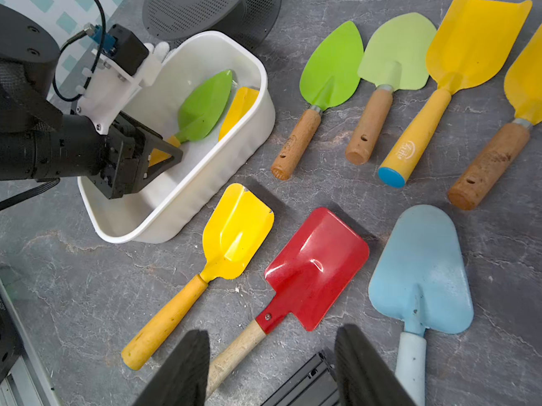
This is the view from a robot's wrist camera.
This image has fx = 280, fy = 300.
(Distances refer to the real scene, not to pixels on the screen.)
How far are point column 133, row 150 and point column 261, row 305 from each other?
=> Straight line: 19.9 centimeters.
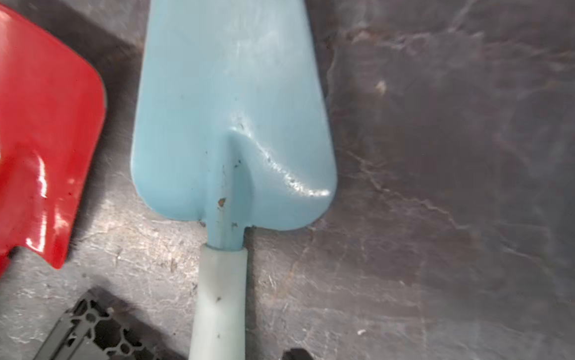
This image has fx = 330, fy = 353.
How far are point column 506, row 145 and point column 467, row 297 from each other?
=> Straight line: 5.1 centimeters.
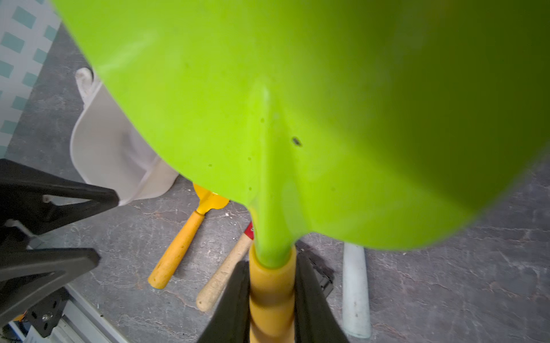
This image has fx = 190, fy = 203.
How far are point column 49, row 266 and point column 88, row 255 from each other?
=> Straight line: 2.0 centimeters.
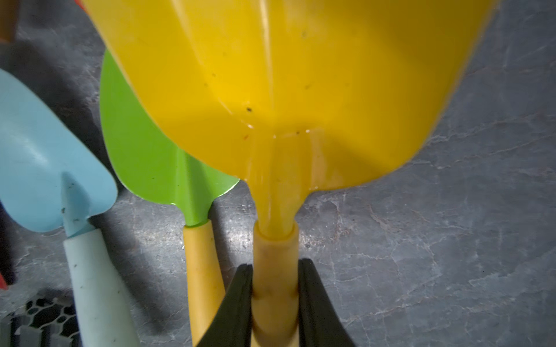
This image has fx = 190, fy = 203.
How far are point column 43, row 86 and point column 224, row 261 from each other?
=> Straight line: 15.1 centimeters.
